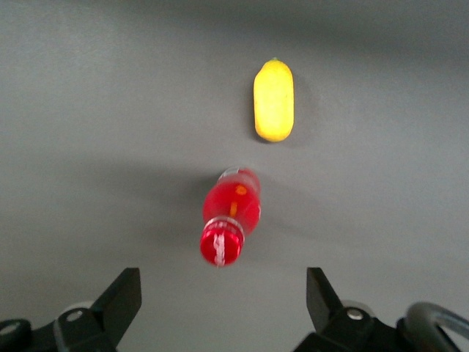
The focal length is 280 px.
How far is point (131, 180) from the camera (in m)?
0.35
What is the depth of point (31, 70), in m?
0.33
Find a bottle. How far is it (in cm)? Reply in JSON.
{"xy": [231, 204], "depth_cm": 21.2}
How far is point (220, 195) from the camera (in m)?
0.23
